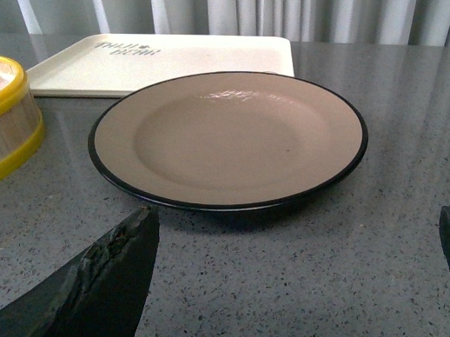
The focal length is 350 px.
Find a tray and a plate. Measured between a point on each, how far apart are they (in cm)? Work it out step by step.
Tray: at (105, 64), depth ≈ 55.8 cm
Plate: at (227, 140), depth ≈ 32.3 cm
Gap in the image plane ≈ 25.3 cm
Depth gap = 55.8 − 32.3 = 23.5 cm
Straight-line distance = √(gap in the image plane² + depth gap²) = √(25.3² + 23.5²) = 34.5 cm
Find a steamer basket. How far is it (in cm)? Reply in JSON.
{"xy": [15, 128], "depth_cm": 30.8}
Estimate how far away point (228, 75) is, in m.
0.383
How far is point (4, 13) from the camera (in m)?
0.731
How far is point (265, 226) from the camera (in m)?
0.251
